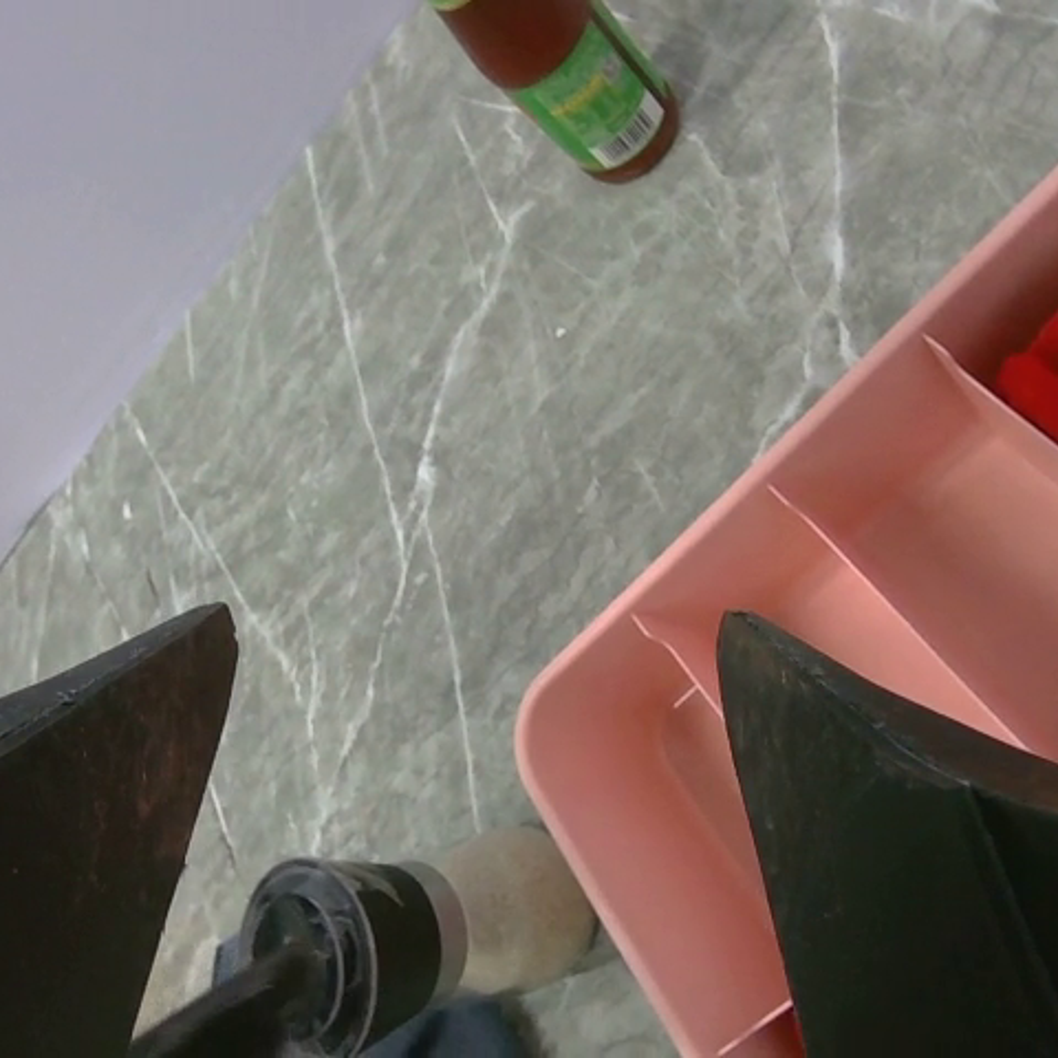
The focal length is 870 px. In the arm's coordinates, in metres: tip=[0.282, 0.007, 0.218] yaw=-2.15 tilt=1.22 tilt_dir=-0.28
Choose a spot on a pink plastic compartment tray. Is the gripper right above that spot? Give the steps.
Pink plastic compartment tray: pixel (918, 534)
Where the gripper would land: (857, 685)
Offset right in the image ≈ 0.027 m
Offset up in the image ≈ 0.051 m
Image right, in the arm's axes = (cos(yaw), sin(yaw)) = (cos(-2.15), sin(-2.15)) = (-0.547, -0.837)
Image up, in the arm's axes = (-sin(yaw), cos(yaw)) = (0.837, -0.547)
Move = offset right · image right + offset up · image up = 0.027 · (-0.547, -0.837) + 0.051 · (0.837, -0.547) = (0.028, -0.050) m
New position = tip + move = (0.282, 0.007) + (0.028, -0.050) = (0.310, -0.043) m
Length of the move = √(0.028² + (-0.050)²) = 0.057 m
Lined up (within 0.02 m)? 0.057 ≥ 0.02, so no
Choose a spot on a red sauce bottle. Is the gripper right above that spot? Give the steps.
Red sauce bottle: pixel (569, 67)
Where the gripper would land: (857, 685)
Offset right in the image ≈ -0.064 m
Offset up in the image ≈ 0.240 m
Image right, in the arm's axes = (cos(yaw), sin(yaw)) = (cos(-2.15), sin(-2.15)) = (-0.547, -0.837)
Image up, in the arm's axes = (-sin(yaw), cos(yaw)) = (0.837, -0.547)
Move = offset right · image right + offset up · image up = -0.064 · (-0.547, -0.837) + 0.240 · (0.837, -0.547) = (0.236, -0.078) m
New position = tip + move = (0.282, 0.007) + (0.236, -0.078) = (0.518, -0.071) m
Length of the move = √(0.236² + (-0.078)²) = 0.249 m
Lined up (within 0.02 m)? 0.249 ≥ 0.02, so no
